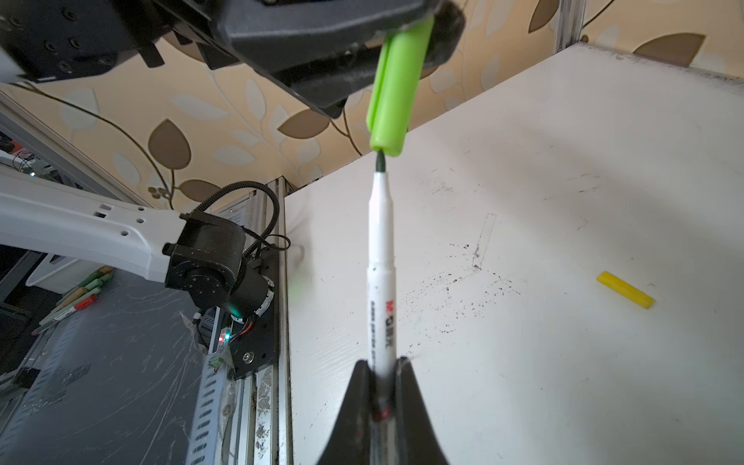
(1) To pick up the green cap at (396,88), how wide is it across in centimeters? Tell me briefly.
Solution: Best guess: 1.5 centimetres.
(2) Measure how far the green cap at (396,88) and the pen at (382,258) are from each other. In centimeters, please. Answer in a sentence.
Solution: It's about 5.0 centimetres.
